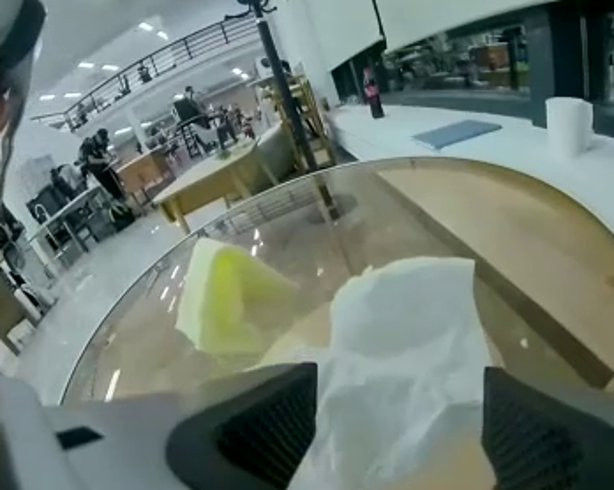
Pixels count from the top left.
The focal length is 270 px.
**Question:** What's the range from the camera to the white cup seen at (565, 122) in metres? No need to be exact. Number only.
**Answer:** 0.3

**Question:** I want to know how far the surface at (149, 247) is from the camera. Use metres. No need to be exact. Number only.
**Answer:** 2.5

**Question:** What distance separates the surface at (267, 83) from the camera in metres? No need to be exact. Number only.
**Answer:** 3.8

**Question:** How far is the surface at (563, 152) from where the picture was taken in metres? No need to be exact. Number only.
**Answer:** 0.3

**Question:** Judging from the image, how far is the surface at (267, 83) from the white cup seen at (565, 122) in metres? No need to be exact. Number only.
**Answer:** 4.2

**Question:** At what distance from the camera does the surface at (149, 251) appear in metres? No need to be exact. Number only.
**Answer:** 2.4

